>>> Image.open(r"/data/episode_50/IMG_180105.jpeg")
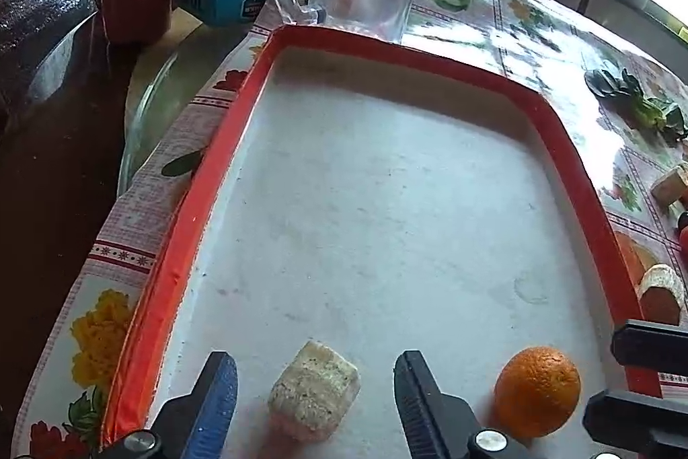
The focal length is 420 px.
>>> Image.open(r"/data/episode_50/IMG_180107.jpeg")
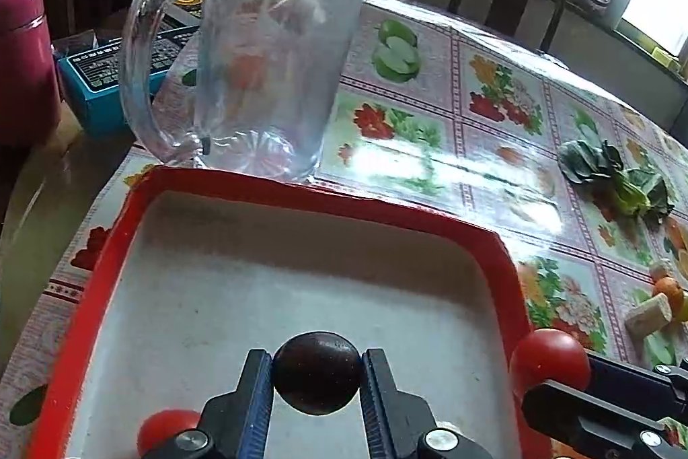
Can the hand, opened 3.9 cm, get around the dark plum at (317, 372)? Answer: yes
